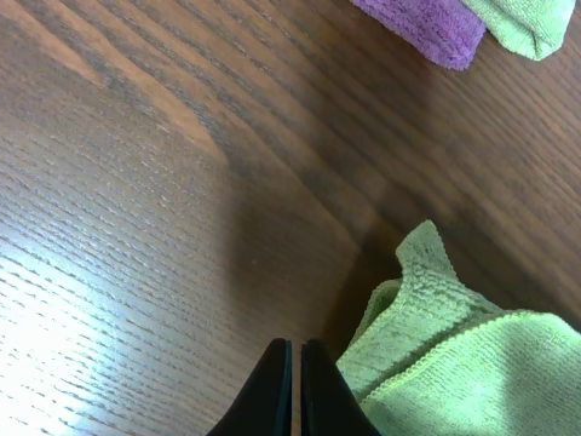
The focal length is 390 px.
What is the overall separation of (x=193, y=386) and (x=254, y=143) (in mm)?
113

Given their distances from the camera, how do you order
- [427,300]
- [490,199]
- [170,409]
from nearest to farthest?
[427,300] < [170,409] < [490,199]

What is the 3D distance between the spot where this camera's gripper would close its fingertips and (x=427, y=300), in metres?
0.073

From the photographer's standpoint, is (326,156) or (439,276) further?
(326,156)

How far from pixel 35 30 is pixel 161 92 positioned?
0.171 ft

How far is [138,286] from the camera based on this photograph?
16.8cm

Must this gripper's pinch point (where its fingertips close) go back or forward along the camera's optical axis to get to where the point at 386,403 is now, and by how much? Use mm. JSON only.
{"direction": "forward", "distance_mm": 66}

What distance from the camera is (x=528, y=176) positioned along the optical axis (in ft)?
0.728

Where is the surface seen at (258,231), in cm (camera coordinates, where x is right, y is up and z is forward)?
(-1.5, -0.6, 18.1)

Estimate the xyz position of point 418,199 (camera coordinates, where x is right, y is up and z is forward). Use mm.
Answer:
(66, 10, 203)

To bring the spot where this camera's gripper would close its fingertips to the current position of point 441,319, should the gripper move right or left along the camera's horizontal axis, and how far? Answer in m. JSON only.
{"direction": "right", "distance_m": 0.058}

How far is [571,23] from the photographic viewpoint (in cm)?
22.8

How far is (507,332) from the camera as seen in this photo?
0.484ft

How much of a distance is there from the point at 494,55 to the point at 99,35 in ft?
0.651

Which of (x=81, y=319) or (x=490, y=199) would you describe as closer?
(x=81, y=319)

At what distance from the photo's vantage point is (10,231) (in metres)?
0.154

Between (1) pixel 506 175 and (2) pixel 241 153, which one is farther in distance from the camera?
(1) pixel 506 175

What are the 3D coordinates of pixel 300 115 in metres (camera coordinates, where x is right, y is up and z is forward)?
(0.005, 0.048, 0.185)

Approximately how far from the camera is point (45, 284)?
6.22 inches

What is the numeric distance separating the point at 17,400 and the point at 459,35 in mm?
251

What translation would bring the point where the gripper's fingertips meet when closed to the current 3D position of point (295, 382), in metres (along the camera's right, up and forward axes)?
(0.003, -0.043, 0.089)

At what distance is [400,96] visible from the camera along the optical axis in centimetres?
19.9

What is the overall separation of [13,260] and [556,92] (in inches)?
11.34

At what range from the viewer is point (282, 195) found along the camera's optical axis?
0.184m

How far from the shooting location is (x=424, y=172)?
8.02 inches

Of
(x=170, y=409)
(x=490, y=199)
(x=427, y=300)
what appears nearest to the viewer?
(x=427, y=300)

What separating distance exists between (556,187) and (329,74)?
0.151 m
